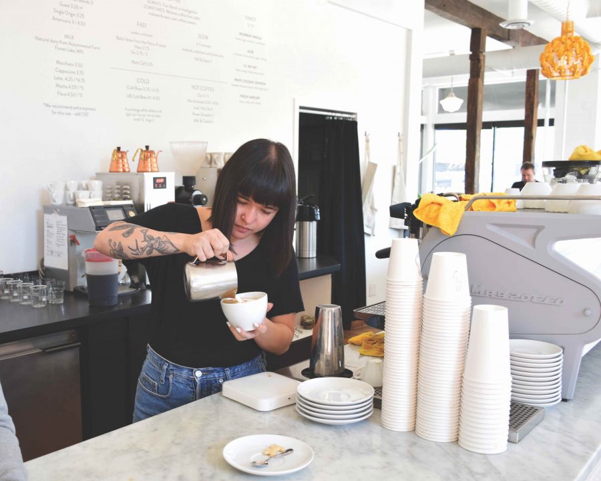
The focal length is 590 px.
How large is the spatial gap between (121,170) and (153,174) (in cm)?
24

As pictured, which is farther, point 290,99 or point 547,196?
point 290,99

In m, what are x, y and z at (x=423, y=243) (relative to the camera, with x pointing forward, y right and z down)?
(1.68, 0.35, 0.01)

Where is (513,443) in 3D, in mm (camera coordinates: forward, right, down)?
(1219, 441, 422)

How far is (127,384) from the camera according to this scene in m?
2.61

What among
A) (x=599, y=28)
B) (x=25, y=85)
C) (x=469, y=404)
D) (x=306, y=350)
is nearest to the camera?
(x=469, y=404)

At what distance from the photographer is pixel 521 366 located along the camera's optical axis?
1.40 metres

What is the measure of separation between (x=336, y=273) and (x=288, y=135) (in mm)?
1285

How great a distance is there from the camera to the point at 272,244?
1728 millimetres

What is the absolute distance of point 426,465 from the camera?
1119 millimetres

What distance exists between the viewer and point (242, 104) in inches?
156

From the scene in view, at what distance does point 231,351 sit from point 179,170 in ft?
6.80

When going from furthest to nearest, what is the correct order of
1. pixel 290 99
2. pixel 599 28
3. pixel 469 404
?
pixel 599 28 > pixel 290 99 > pixel 469 404

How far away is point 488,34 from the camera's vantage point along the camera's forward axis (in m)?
7.32

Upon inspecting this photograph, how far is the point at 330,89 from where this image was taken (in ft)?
15.5

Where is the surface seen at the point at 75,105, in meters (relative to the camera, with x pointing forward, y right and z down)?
(3.05, -1.17, -0.70)

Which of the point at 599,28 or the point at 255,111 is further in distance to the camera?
the point at 599,28

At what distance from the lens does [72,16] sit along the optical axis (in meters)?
2.99

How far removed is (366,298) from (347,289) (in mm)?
303

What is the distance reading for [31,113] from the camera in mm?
2893

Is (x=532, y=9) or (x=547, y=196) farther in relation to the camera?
(x=532, y=9)

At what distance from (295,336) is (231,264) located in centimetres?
216

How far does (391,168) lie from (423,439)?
4483mm
